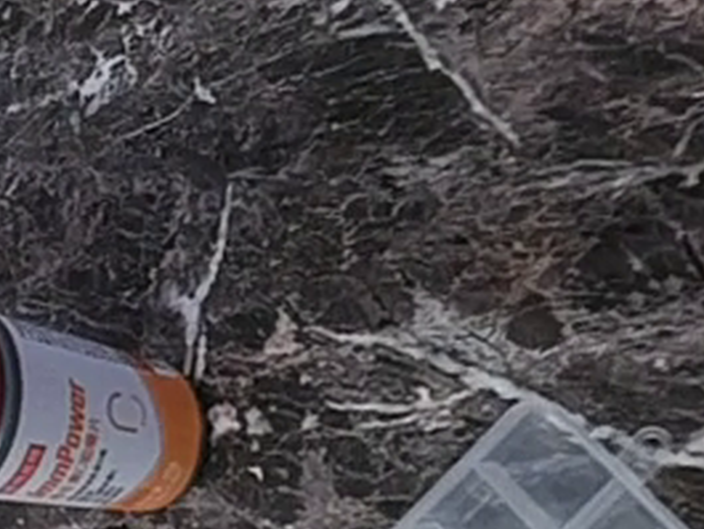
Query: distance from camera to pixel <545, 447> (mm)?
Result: 245 millimeters
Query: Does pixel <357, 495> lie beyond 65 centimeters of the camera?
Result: no
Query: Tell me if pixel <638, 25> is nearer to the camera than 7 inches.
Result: no
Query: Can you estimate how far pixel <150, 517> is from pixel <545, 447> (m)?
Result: 0.142 meters
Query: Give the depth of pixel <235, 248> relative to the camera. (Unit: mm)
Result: 315 millimeters
